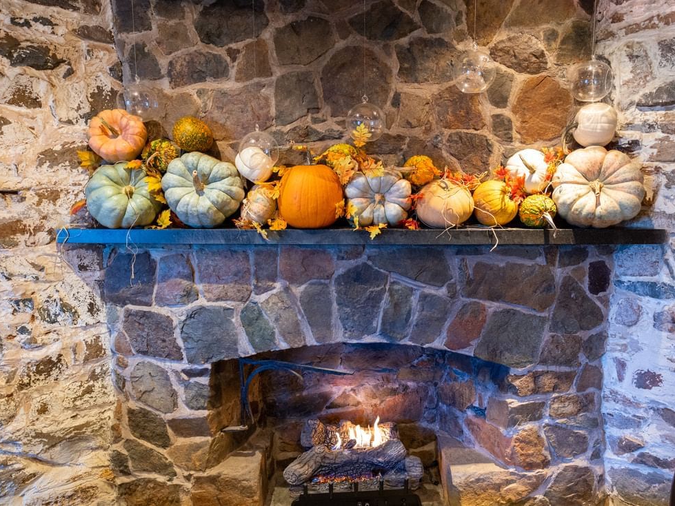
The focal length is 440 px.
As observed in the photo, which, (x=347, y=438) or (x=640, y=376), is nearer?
(x=640, y=376)

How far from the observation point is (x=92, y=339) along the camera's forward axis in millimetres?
2590

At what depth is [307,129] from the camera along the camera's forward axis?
2517mm

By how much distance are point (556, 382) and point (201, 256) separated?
211 centimetres

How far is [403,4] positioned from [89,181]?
196 cm

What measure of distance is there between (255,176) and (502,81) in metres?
1.48

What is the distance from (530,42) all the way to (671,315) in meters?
1.64

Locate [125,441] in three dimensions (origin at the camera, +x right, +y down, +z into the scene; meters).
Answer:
(-1.26, 1.12, 2.64)

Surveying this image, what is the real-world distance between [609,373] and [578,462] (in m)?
0.55

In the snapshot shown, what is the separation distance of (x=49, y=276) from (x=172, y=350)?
0.78m

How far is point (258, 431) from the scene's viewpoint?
295 cm

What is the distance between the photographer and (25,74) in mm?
2348

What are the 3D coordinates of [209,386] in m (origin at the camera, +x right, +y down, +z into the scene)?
(-0.73, 0.77, 2.54)

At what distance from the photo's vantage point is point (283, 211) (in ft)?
7.17

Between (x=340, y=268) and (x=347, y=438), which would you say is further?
(x=347, y=438)

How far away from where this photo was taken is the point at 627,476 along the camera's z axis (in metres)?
2.42

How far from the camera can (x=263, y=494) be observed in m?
2.64

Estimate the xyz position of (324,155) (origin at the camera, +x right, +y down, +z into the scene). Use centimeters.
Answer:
(-7, -52, 232)

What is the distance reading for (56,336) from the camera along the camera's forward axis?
2498mm

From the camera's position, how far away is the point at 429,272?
2342 mm
